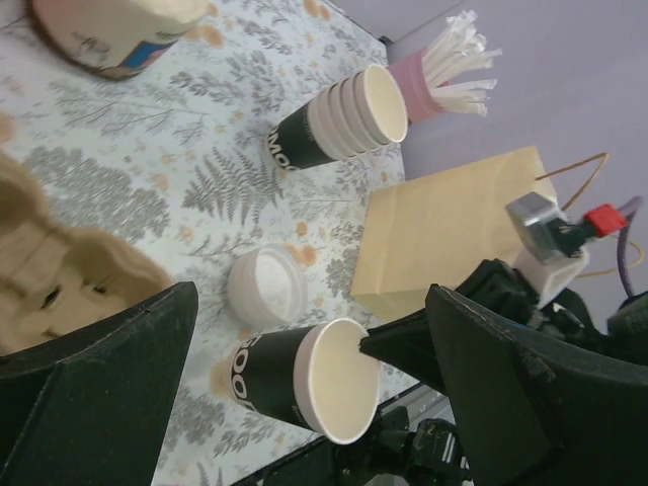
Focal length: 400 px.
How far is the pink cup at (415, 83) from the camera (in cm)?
60.9
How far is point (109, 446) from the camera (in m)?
0.087
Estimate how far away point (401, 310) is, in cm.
61.3
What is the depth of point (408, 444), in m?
0.555
